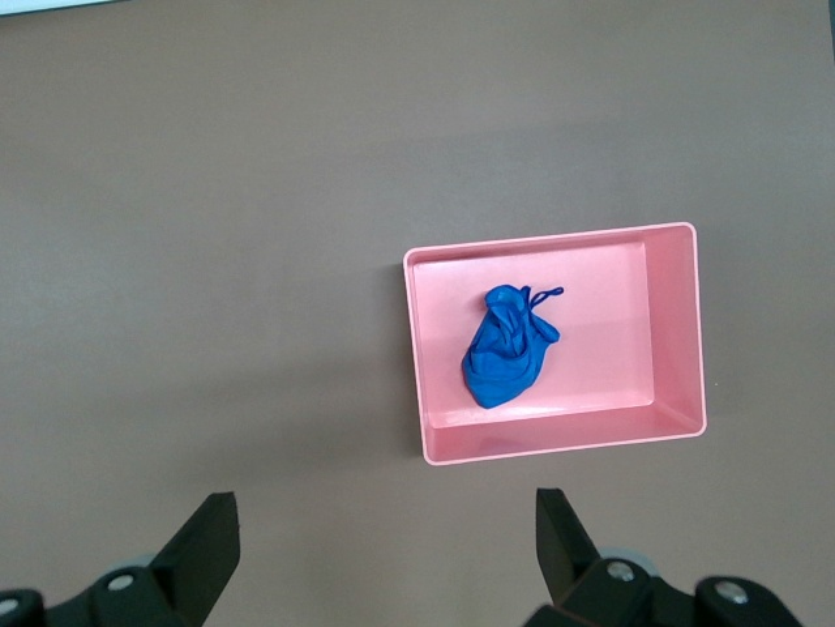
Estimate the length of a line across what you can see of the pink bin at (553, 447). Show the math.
True size ≈ 33.3 cm
Edge pixels: (414, 358), (701, 330)
Apparent size = √((701 - 414)² + (358 - 330)²) = 288 px
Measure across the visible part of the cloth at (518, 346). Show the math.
True size ≈ 8.7 cm
Edge pixels: (476, 331), (544, 355)
Apparent size = √((544 - 476)² + (355 - 331)²) = 72 px
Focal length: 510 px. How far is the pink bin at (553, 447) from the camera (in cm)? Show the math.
Distance from the camera = focal length × true size / apparent size = 510 × 33.3 / 288 = 59.0 cm
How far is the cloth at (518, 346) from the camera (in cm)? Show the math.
Distance from the camera = focal length × true size / apparent size = 510 × 8.7 / 72 = 61.6 cm
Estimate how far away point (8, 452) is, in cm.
64.2
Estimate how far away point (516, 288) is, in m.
0.637
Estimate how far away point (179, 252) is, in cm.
62.5
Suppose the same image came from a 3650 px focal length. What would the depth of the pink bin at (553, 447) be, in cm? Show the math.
Distance from the camera = focal length × true size / apparent size = 3650 × 33.3 / 288 = 422.0 cm
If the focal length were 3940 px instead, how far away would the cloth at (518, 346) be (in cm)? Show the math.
Distance from the camera = focal length × true size / apparent size = 3940 × 8.7 / 72 = 476.1 cm
